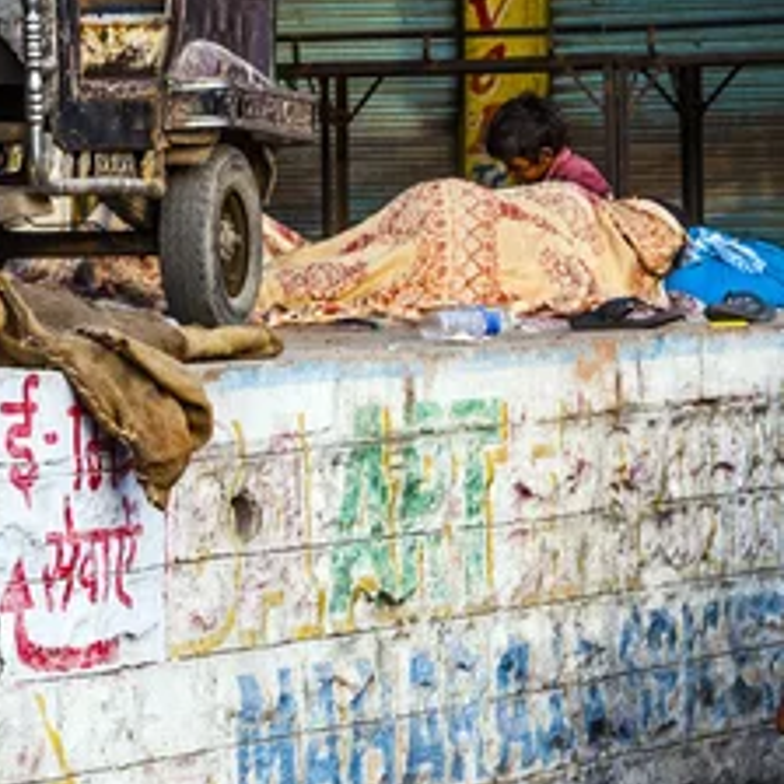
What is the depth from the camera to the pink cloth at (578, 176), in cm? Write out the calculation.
Opposite edges: (547, 171), (612, 194)
True size across the view ≈ 26.0 cm
Size in pixels = sqrt((612 - 547)^2 + (194 - 171)^2) = 69 px
Focal length ≈ 3650 px
Distance from the camera = focal length * true size / size in pixels = 3650 * 26.0 / 69 = 1375.4 cm
